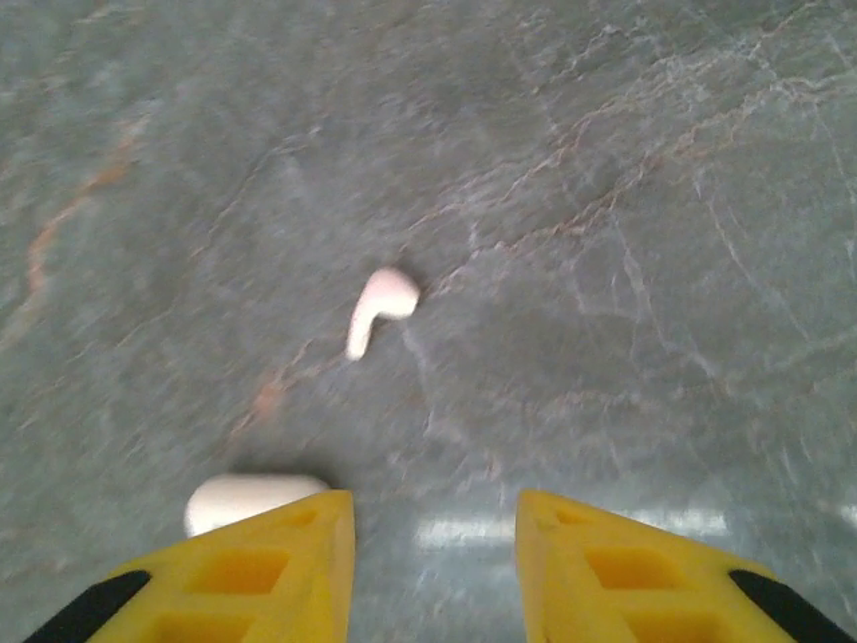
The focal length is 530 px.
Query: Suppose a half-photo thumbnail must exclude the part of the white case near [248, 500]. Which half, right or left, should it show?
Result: right
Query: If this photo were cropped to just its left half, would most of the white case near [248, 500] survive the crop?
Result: yes
